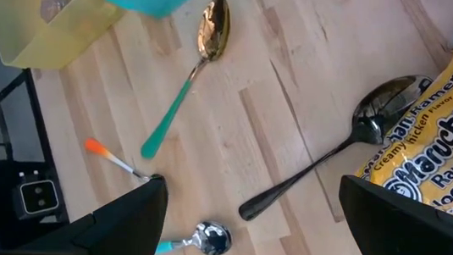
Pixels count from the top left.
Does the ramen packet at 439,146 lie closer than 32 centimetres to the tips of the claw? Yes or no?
Yes.

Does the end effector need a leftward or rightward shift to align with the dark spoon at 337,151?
Right.

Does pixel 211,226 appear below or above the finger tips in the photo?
Below.

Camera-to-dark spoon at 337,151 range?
Approximately 25.0 centimetres.

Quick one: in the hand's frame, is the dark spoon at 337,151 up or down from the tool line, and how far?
Down by 3.7 centimetres.

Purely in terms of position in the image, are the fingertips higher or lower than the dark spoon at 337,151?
Lower.

